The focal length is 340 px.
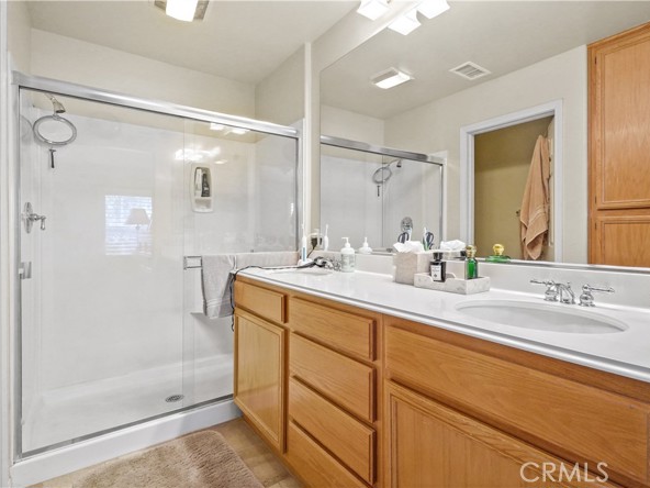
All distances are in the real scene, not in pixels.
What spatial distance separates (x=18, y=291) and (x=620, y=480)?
2.12 m

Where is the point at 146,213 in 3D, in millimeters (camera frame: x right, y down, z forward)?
(-1267, -214, 2437)

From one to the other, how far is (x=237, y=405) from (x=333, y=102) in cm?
187

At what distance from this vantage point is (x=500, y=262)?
1.27 meters

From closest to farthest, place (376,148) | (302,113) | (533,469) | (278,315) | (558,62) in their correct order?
(533,469) < (558,62) < (278,315) < (376,148) < (302,113)

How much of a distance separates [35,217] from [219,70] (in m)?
1.63

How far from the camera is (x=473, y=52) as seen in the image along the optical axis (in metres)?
1.42

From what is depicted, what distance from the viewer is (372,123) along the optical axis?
1883 millimetres

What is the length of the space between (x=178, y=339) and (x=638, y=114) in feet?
8.90

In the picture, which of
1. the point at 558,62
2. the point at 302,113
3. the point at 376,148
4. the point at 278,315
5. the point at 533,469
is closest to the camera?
the point at 533,469

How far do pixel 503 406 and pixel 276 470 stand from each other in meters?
1.26

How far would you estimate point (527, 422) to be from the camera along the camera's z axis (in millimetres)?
655

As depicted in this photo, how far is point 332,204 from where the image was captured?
2.18 m

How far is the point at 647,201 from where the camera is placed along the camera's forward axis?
96 centimetres

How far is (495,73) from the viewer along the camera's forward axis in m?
1.32

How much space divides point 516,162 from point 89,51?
268 centimetres

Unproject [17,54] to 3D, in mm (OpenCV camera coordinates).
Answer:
(-1545, -950, 1720)

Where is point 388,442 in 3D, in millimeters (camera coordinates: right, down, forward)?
(175, 550, 956)

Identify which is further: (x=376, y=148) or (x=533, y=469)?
(x=376, y=148)

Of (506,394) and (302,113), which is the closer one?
(506,394)

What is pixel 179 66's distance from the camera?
261 cm

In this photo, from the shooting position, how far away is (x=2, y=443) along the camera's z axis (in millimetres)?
752

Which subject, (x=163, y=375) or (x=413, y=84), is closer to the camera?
(x=413, y=84)
